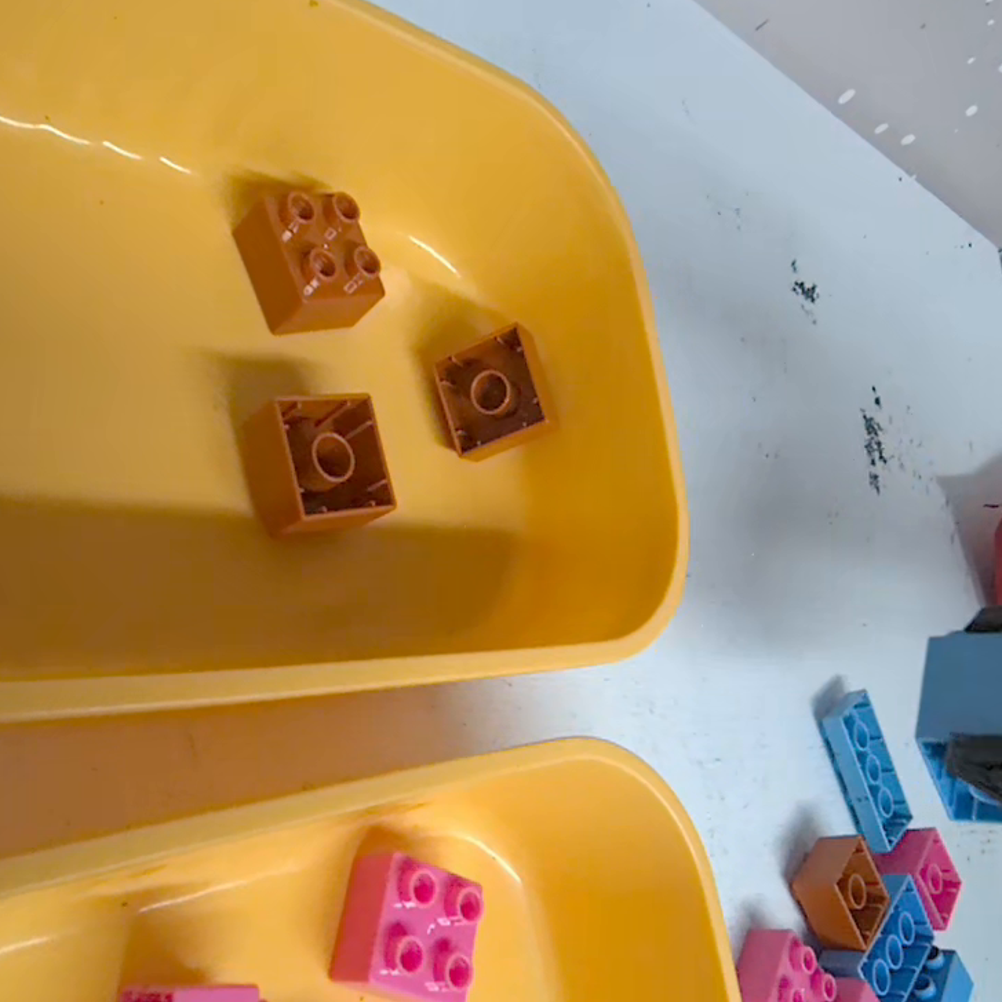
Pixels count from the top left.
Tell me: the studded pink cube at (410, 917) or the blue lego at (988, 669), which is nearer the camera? studded pink cube
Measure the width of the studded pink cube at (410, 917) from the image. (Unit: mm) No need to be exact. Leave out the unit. 36
